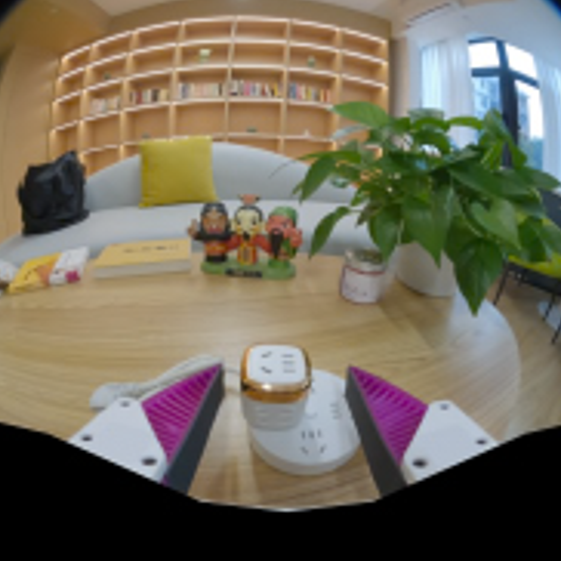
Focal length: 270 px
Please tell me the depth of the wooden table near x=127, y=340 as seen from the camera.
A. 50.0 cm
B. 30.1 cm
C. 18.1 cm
B. 30.1 cm
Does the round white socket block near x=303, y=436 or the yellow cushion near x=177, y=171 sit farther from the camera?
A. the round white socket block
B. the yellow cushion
B. the yellow cushion
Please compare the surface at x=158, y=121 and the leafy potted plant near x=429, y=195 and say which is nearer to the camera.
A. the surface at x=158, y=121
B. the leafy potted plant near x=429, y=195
B. the leafy potted plant near x=429, y=195
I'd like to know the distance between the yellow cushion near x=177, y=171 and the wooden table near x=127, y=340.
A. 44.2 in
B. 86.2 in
A. 44.2 in
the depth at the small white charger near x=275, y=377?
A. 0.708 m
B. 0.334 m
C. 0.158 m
C. 0.158 m
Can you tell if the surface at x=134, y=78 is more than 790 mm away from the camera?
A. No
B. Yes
B. Yes
